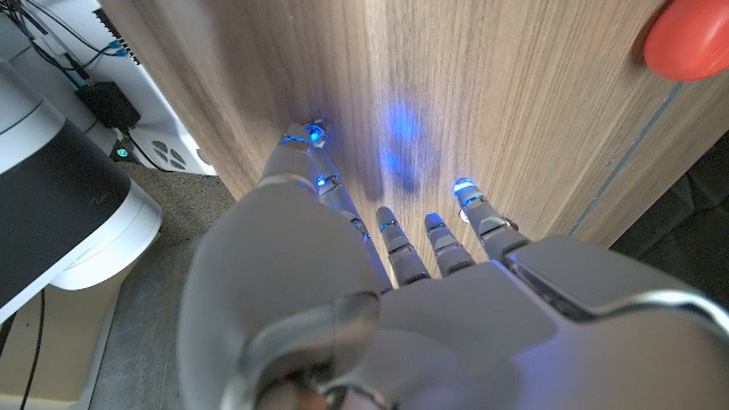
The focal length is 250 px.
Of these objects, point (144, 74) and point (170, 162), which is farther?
point (170, 162)

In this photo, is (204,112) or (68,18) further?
(68,18)

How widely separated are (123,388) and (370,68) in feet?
4.24

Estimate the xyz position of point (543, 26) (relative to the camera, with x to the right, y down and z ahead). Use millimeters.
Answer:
(123, -121, 174)

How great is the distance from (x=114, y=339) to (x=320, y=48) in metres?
1.40

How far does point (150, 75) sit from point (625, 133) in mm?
467

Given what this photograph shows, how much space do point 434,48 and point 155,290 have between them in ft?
4.66

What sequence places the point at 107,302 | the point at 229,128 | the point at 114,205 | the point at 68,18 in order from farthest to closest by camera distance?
the point at 107,302 → the point at 68,18 → the point at 114,205 → the point at 229,128

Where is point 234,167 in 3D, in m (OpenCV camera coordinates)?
(-0.083, -0.029, 0.160)

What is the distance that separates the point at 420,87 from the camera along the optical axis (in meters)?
0.17

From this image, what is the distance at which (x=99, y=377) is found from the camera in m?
0.92

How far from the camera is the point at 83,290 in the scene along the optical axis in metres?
0.89

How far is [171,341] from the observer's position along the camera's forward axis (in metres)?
0.97

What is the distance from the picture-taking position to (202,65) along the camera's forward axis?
0.396 ft

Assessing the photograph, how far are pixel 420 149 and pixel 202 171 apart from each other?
28.91 inches

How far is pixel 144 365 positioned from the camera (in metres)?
0.93

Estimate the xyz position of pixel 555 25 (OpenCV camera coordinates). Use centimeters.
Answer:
(13.3, -12.4, 17.7)

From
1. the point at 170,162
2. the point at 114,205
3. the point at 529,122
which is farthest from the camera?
the point at 170,162

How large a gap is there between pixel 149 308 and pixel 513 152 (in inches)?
54.98

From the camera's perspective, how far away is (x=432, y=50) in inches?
6.15

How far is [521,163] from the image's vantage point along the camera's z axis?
10.66 inches

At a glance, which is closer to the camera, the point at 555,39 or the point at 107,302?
the point at 555,39

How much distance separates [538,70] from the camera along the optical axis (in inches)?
7.74
